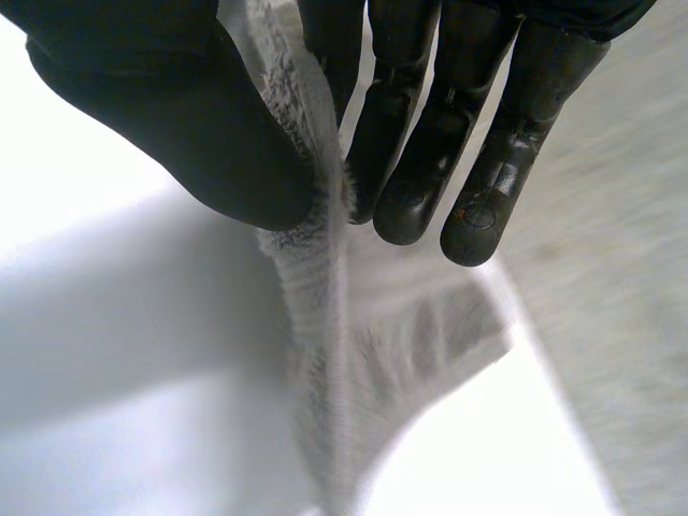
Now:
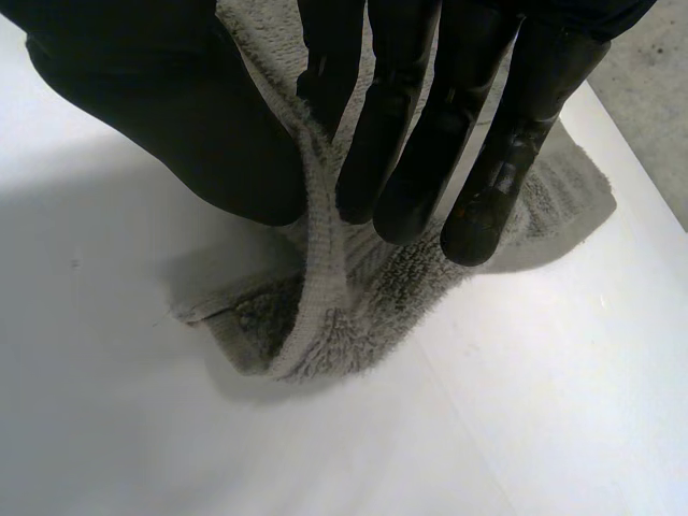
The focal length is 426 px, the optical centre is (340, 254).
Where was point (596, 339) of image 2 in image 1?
out of view
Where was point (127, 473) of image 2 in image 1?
out of view
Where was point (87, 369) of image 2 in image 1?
out of view
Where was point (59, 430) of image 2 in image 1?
out of view
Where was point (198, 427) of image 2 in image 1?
out of view
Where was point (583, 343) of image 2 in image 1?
out of view
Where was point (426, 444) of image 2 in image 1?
out of view
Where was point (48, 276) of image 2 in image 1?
out of view
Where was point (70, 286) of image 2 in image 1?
out of view
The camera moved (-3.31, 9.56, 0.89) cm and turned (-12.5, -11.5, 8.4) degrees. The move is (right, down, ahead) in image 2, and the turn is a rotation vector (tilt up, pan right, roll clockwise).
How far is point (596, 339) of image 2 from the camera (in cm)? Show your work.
In image 1: out of view, so can't triangulate
Estimated depth ≈ 26.2 cm
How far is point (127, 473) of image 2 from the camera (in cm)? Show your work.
In image 1: out of view, so can't triangulate
Estimated depth ≈ 10.0 cm
